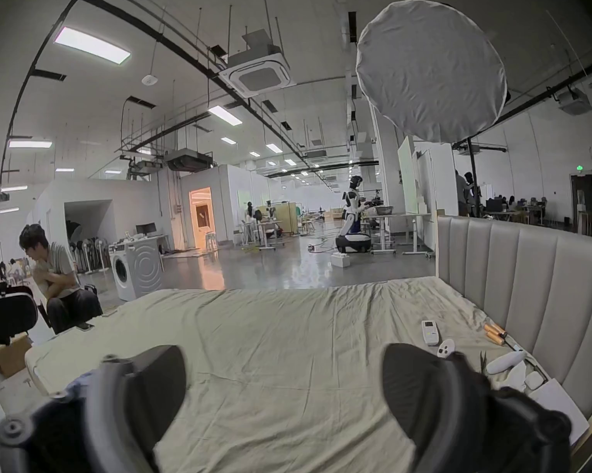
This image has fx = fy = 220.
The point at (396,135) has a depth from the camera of 5438 millimeters.
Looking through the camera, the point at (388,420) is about 325 millimeters away.
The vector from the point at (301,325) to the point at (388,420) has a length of 515 millimeters.
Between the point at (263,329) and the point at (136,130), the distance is 8476 millimeters.
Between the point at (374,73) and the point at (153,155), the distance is 7901 millimeters.
